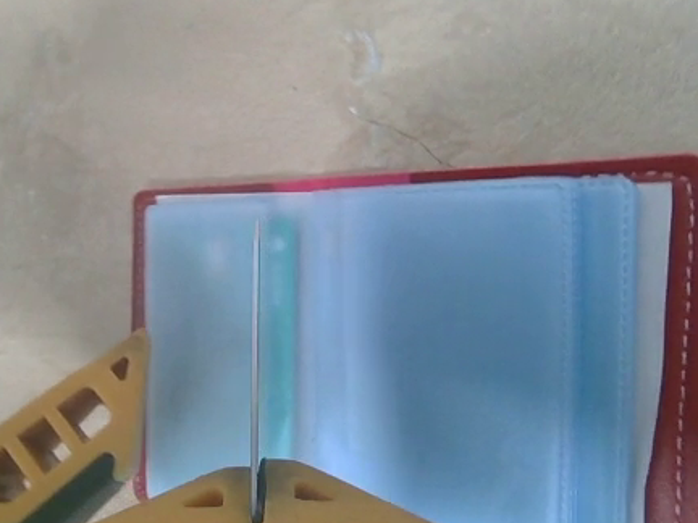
Query: is the red card holder at [676, 483] on the gripper's right side
Answer yes or no.
Result: Yes
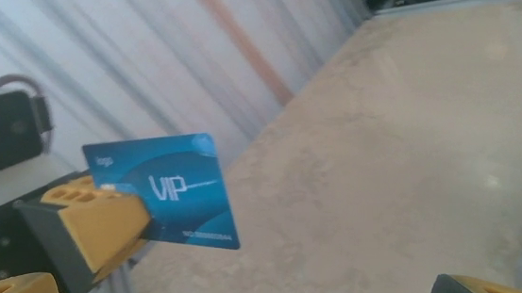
Query: is the blue card at [174, 171] on the gripper's right side
Answer yes or no.
Result: No
